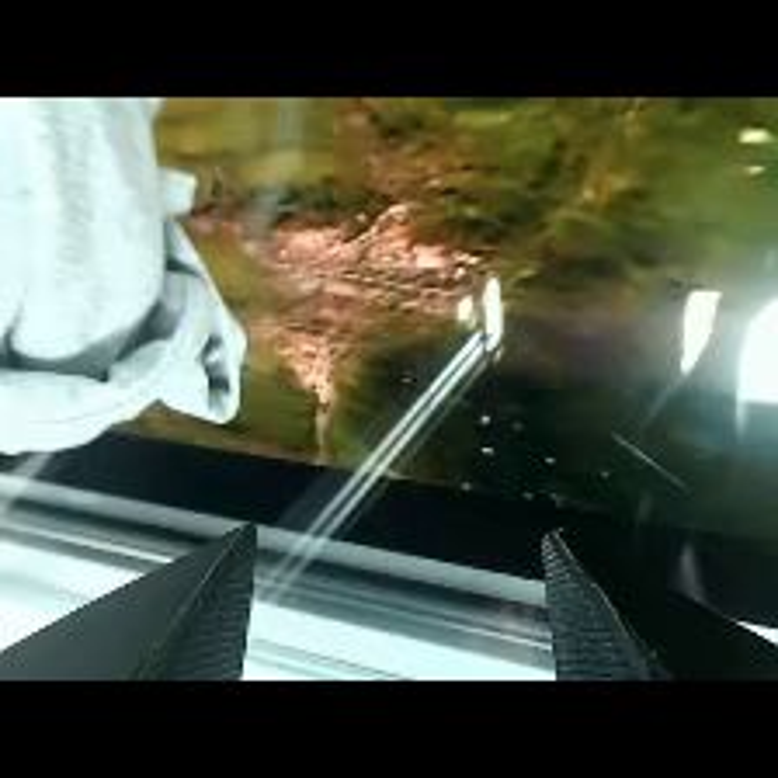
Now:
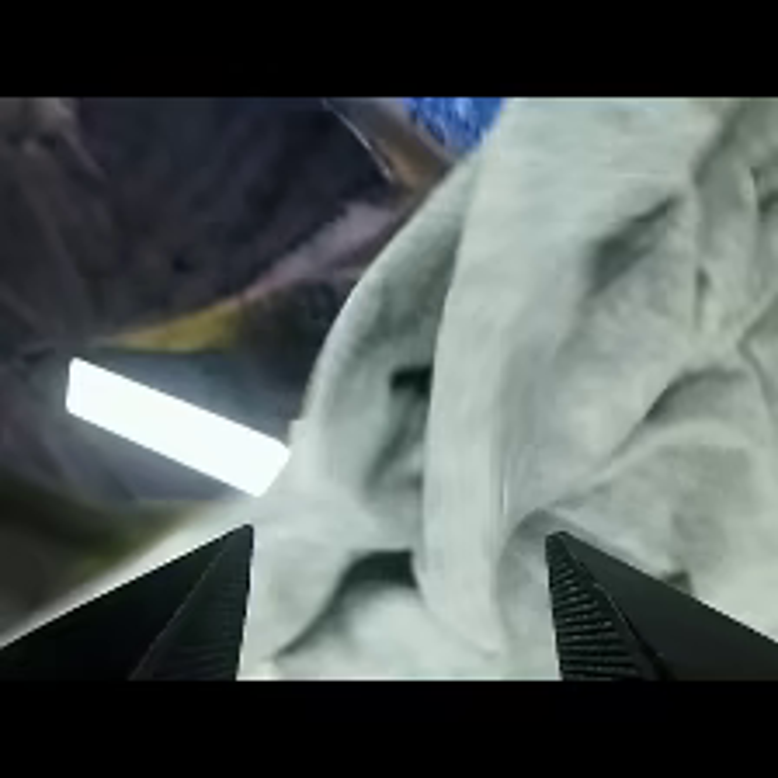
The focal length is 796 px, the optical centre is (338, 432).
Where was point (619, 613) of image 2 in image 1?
on the gripper
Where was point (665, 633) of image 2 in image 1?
on the gripper
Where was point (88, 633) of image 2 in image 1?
on the gripper
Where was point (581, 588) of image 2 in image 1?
on the gripper
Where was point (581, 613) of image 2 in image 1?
on the gripper
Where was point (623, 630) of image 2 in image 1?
on the gripper
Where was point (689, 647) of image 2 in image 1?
on the gripper
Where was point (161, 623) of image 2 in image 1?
on the gripper
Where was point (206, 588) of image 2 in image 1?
on the gripper
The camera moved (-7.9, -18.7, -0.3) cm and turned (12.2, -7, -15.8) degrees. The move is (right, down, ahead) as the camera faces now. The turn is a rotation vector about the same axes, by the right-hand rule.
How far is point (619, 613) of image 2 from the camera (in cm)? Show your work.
Match in image 1: it moves with the camera, so can't triangulate
Depth by eye ≈ 12.5 cm
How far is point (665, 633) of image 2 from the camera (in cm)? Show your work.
Match in image 1: it moves with the camera, so can't triangulate
Depth by eye ≈ 11.4 cm
